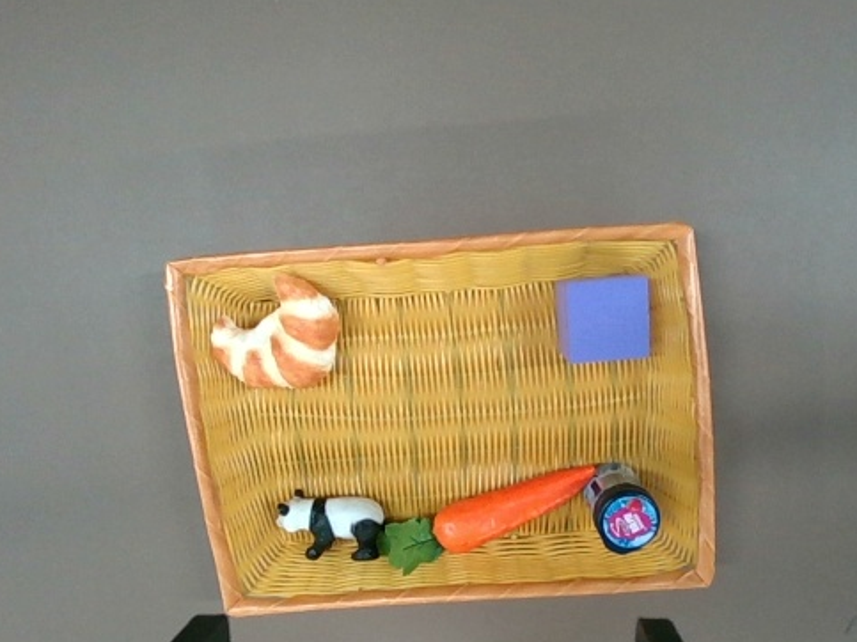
Input: What does the basket at [453, 399] measure lengthwise?
Output: 15.7 inches.
Input: How wide must the gripper open to fit around the basket at [453, 399]?
Output: 11.0 inches.
Input: How much distance separates the camera from the basket at [453, 399]?
Output: 23.1 inches.
